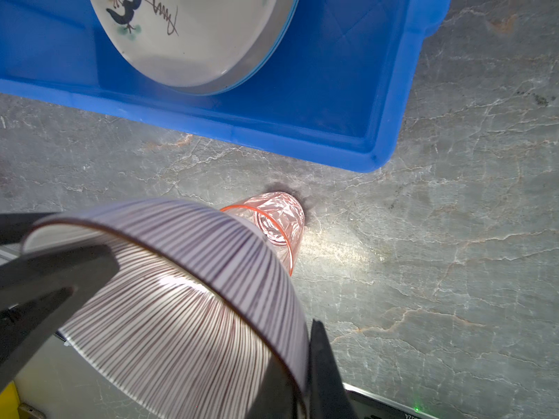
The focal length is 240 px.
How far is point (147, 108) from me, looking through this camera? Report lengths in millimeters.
186
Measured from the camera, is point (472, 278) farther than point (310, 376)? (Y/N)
Y
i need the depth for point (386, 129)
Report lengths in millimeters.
134
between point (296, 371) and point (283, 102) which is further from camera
point (283, 102)
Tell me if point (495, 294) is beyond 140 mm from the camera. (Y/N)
Y
